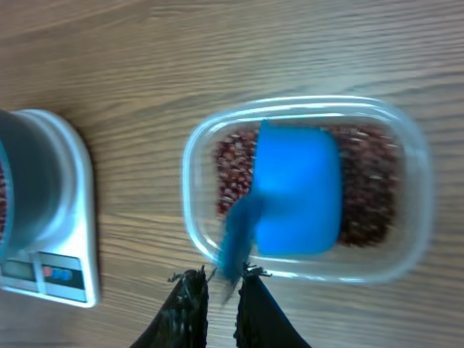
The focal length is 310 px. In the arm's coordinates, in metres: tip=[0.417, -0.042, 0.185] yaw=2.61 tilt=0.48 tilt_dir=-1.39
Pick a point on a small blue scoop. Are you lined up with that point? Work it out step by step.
Small blue scoop: at (305, 188)
Going straight down, the gripper lands at: (298, 197)
Error right in the picture ~ 0.013 m
Error up in the picture ~ 0.018 m
Picture right, in the arm's axes = (cos(yaw), sin(yaw)) = (cos(2.61), sin(2.61)) = (-0.862, 0.507)
Picture up, in the arm's axes = (-sin(yaw), cos(yaw)) = (-0.507, -0.862)
Move = error right * picture right + error up * picture up = 0.013 * (-0.862, 0.507) + 0.018 * (-0.507, -0.862) = (-0.020, -0.009) m
Goal = tip + move = (0.417, -0.042) + (-0.020, -0.009) = (0.397, -0.051) m
Length of the move = sqrt((-0.020)**2 + (-0.009)**2) = 0.022 m
Lined up (within 0.02 m)? 0.022 >= 0.02, so no
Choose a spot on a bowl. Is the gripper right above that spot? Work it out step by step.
Bowl: at (377, 264)
Going straight down, the gripper lands at: (298, 197)
Error right in the picture ~ 0.057 m
Error up in the picture ~ -0.030 m
Picture right, in the arm's axes = (cos(yaw), sin(yaw)) = (cos(2.61), sin(2.61)) = (-0.862, 0.507)
Picture up, in the arm's axes = (-sin(yaw), cos(yaw)) = (-0.507, -0.862)
Move = error right * picture right + error up * picture up = 0.057 * (-0.862, 0.507) + (-0.030) * (-0.507, -0.862) = (-0.034, 0.055) m
Goal = tip + move = (0.417, -0.042) + (-0.034, 0.055) = (0.383, 0.013) m
Length of the move = sqrt((-0.034)**2 + 0.055**2) = 0.065 m
Lined up (within 0.02 m)? 0.065 >= 0.02, so no
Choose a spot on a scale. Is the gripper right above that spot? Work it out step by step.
Scale: at (50, 272)
Going straight down, the gripper lands at: (298, 197)
Error right in the picture ~ -0.276 m
Error up in the picture ~ -0.102 m
Picture right, in the arm's axes = (cos(yaw), sin(yaw)) = (cos(2.61), sin(2.61)) = (-0.862, 0.507)
Picture up, in the arm's axes = (-sin(yaw), cos(yaw)) = (-0.507, -0.862)
Move = error right * picture right + error up * picture up = -0.276 * (-0.862, 0.507) + (-0.102) * (-0.507, -0.862) = (0.290, -0.052) m
Goal = tip + move = (0.417, -0.042) + (0.290, -0.052) = (0.707, -0.094) m
Length of the move = sqrt(0.290**2 + (-0.052)**2) = 0.295 m
Lined up (within 0.02 m)? 0.295 >= 0.02, so no
